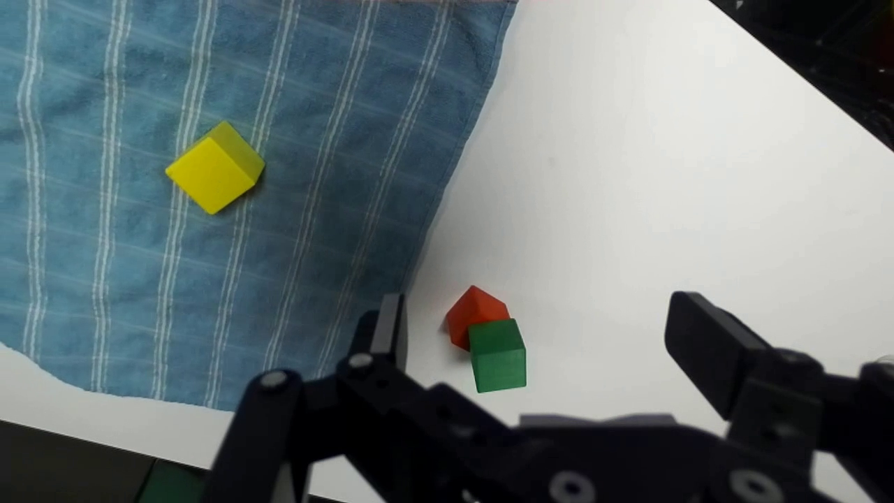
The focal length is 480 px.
In this image, the depth of the yellow block @ (215, 172) is roughly 0.385 meters.
Seen from the camera, the blue towel @ (165, 299) lies at a depth of 0.491 meters.
The yellow block @ (215, 172) is roughly 0.064 meters across.
